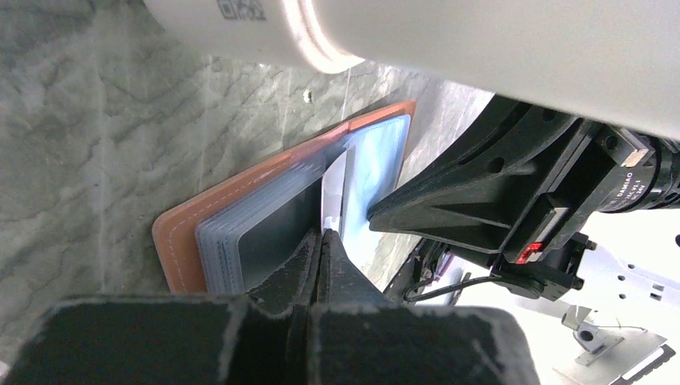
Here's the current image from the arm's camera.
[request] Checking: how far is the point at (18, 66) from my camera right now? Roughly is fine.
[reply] Depth: 6 centimetres.
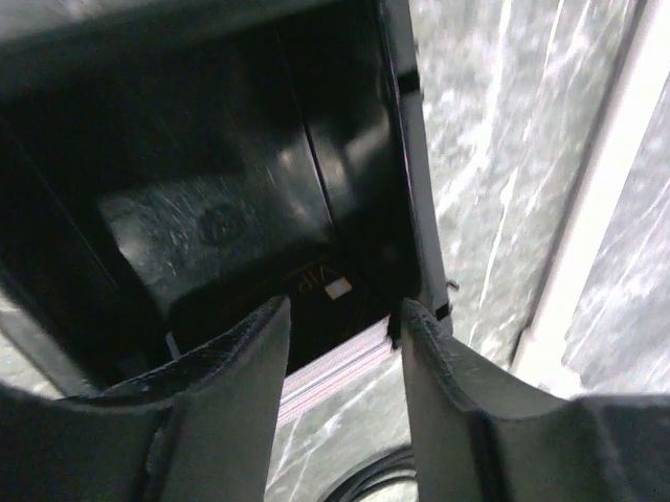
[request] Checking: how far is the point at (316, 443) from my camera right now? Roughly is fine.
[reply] Depth: 30 centimetres.
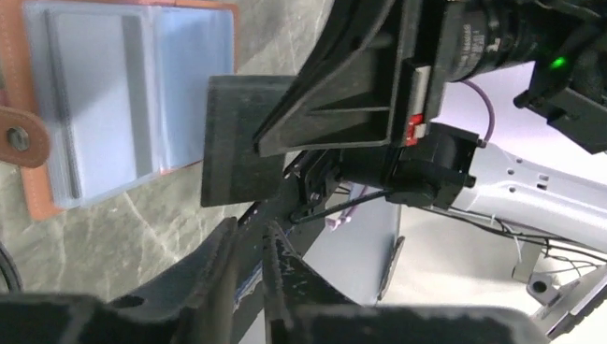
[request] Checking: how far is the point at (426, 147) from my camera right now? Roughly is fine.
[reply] Depth: 45 centimetres.
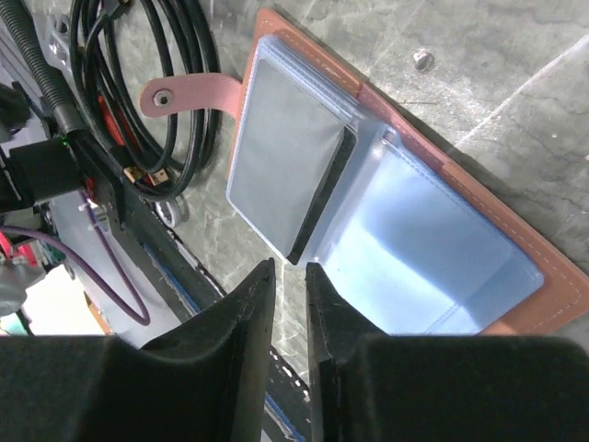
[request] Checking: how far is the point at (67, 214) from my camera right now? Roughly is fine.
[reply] Depth: 70 centimetres.
